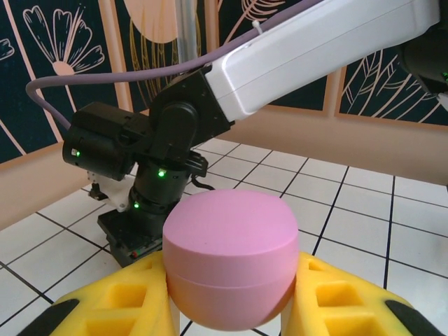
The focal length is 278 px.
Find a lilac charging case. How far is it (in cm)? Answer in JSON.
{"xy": [231, 238], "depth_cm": 6.8}
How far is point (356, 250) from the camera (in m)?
0.432
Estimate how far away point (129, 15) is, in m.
0.647
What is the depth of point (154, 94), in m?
0.775
